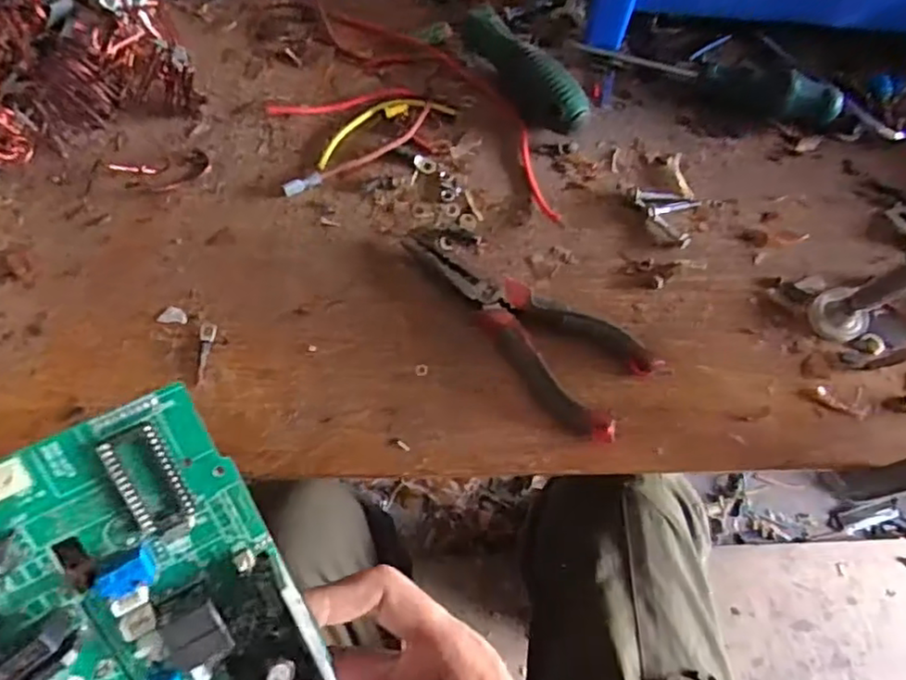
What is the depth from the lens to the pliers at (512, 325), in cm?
34.9
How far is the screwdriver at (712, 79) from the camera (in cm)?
41.1
